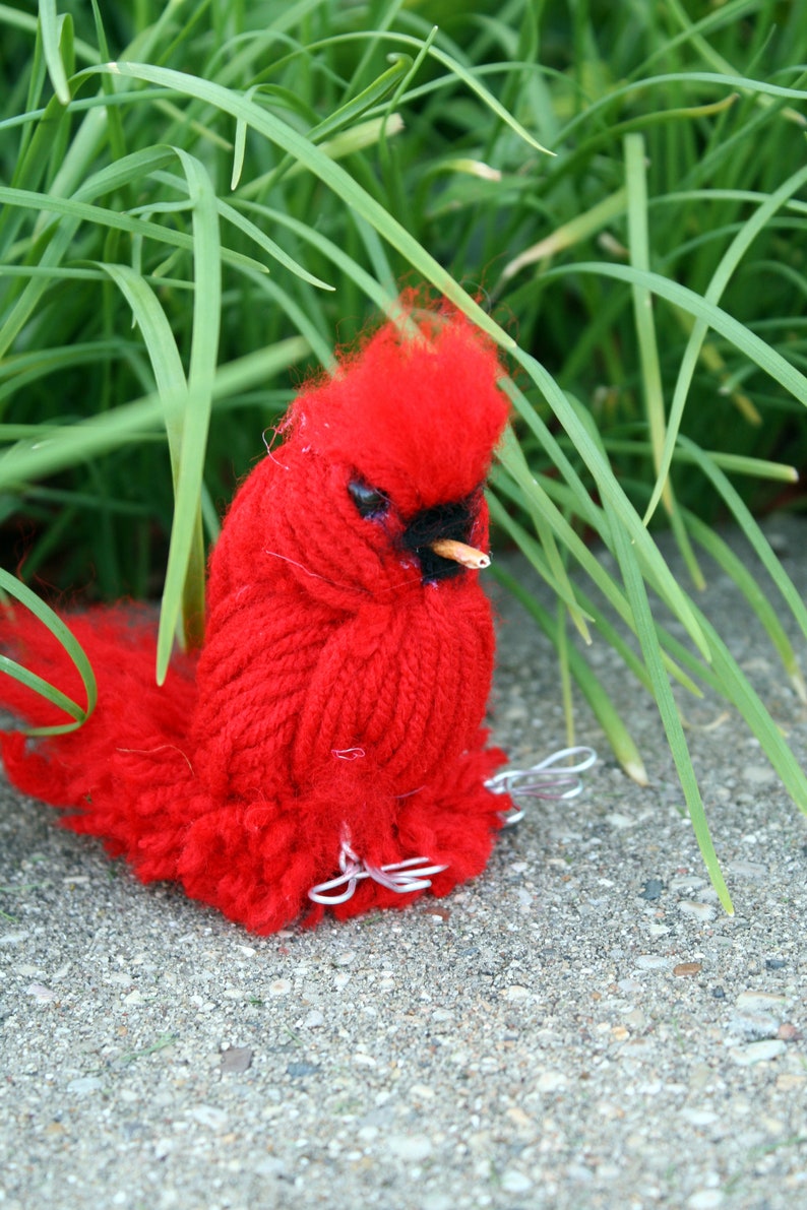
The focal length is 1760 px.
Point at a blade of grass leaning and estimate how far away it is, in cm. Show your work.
Location: (194, 428)
Edge pixels: (161, 682), (204, 170)
Size in pixels = √((204 − 161)² + (682 − 170)²) = 514 px
Actual size ≈ 8.5 cm
Distance = focal length × actual size ÷ size in pixels = 1760 × 8.5 ÷ 514 = 29.1 cm
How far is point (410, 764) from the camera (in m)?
0.34
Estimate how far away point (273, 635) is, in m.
0.33
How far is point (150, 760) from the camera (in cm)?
34.8
